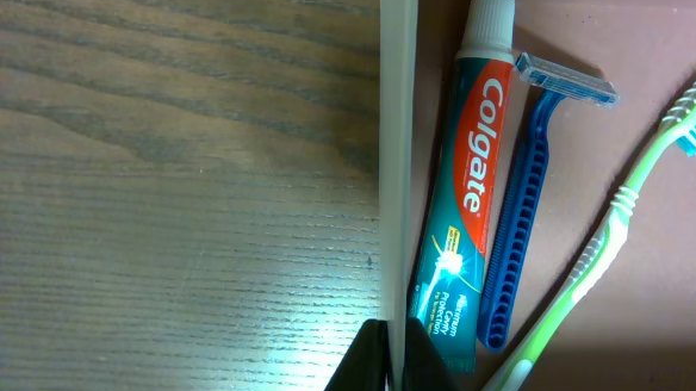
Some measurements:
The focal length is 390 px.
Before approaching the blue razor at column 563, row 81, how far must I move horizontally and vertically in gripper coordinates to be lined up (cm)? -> right 7.0 cm and up 4.8 cm
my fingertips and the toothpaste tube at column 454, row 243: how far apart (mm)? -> ~59 mm
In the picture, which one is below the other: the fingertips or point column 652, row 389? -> point column 652, row 389
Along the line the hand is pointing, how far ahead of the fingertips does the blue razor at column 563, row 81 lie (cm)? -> ~8.5 cm
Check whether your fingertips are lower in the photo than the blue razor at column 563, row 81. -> yes
